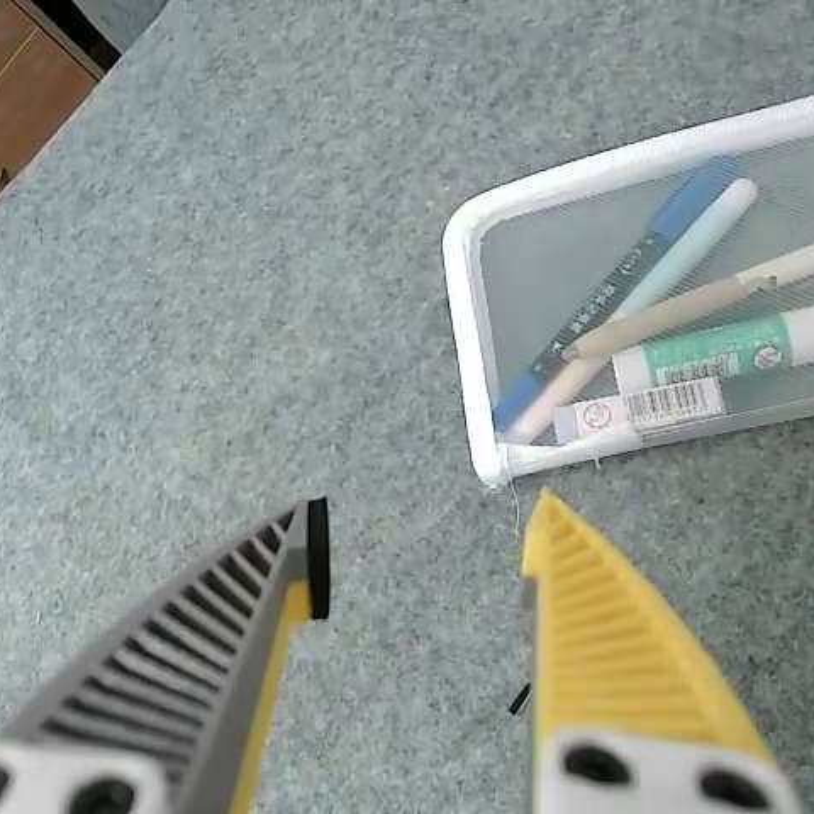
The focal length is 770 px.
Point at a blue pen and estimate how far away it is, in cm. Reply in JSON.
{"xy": [714, 177], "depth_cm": 31.4}
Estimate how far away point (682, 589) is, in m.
0.278
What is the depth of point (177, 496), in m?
0.375
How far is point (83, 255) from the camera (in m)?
0.447
